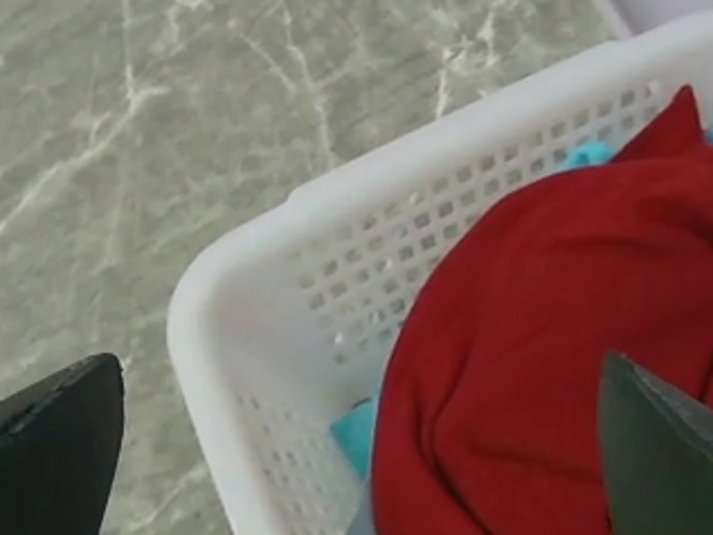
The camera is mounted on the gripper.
Question: Out of the surface at (59, 506) and the surface at (156, 486), which one is the farther away?
Answer: Between the surface at (59, 506) and the surface at (156, 486), the object deeper in the scene is the surface at (156, 486).

Question: how far is it the surface at (59, 506) to the surface at (459, 185)
Roughly is fine.
Answer: From the surface at (59, 506) to the surface at (459, 185) it is 0.24 m.

Question: Could you figure out which of the surface at (459, 185) and the surface at (59, 385) is farther away?
Answer: Between the surface at (459, 185) and the surface at (59, 385), the one lying at greater depth is the surface at (459, 185).

Question: From where this photo was taken, how far away is the surface at (228, 383)? Roughly is fine.
Answer: The distance from the camera to the surface at (228, 383) is 0.31 m.

Question: Distance of the surface at (59, 385) relative to the surface at (583, 187)? Roughly is fine.
Answer: Straight-line distance, the surface at (583, 187) to the surface at (59, 385): 0.25 m.

Question: What's the distance from my viewpoint to the surface at (583, 187)? Roughly is fine.
Answer: As far as I can tell, the surface at (583, 187) is 0.34 m from the camera.

